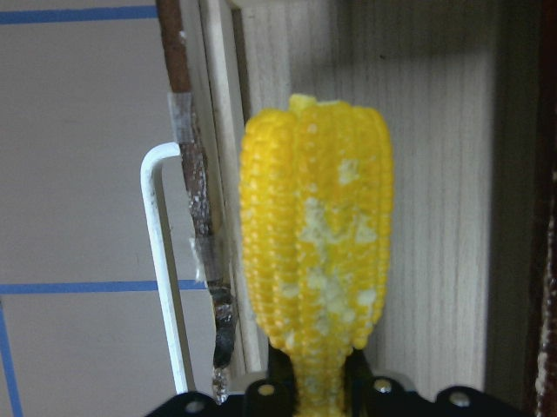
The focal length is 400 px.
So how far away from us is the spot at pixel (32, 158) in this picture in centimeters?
35.6

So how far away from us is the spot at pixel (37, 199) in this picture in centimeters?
36.4

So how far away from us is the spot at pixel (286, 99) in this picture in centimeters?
22.9

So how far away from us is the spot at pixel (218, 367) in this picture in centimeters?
13.0

